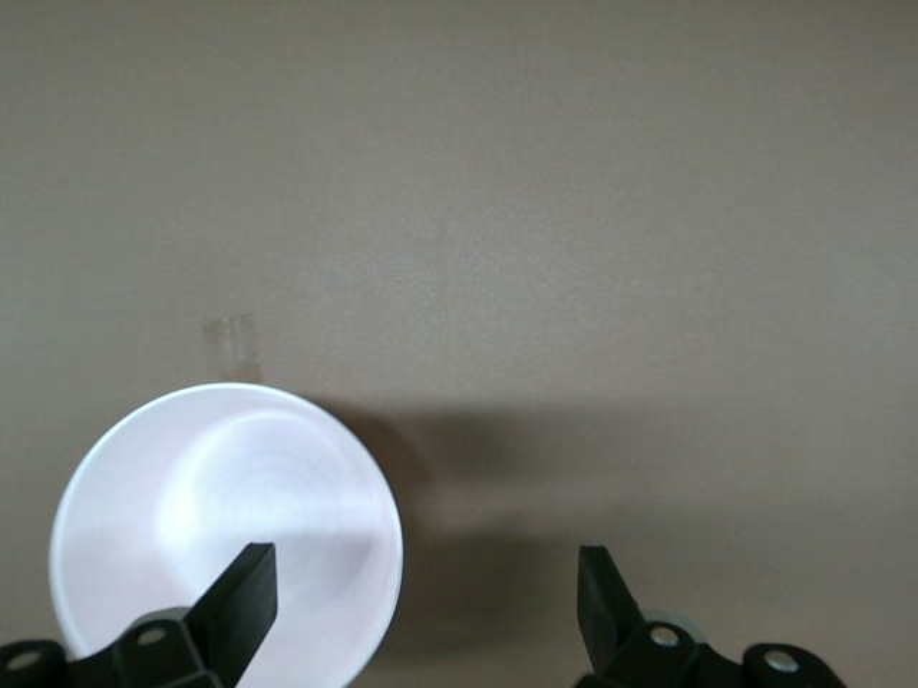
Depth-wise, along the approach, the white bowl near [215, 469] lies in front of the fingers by 6.8 cm.
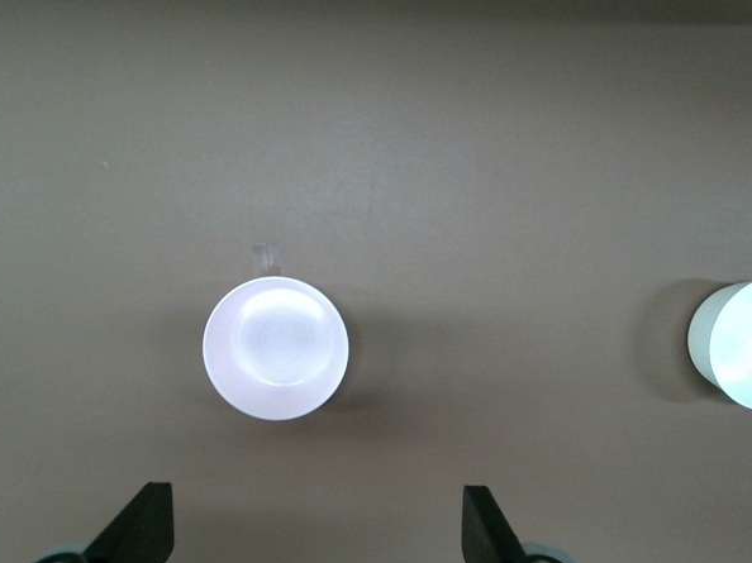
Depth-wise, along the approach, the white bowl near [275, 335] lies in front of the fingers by 28.1 cm.
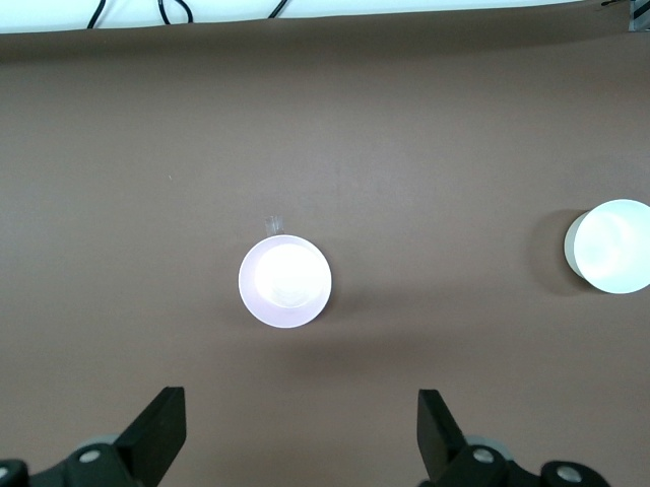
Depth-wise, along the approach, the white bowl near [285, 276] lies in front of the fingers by 38.0 cm.
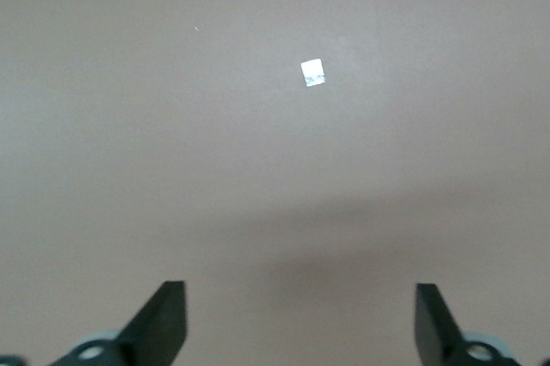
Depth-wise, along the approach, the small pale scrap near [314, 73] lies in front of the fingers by 39.7 cm.
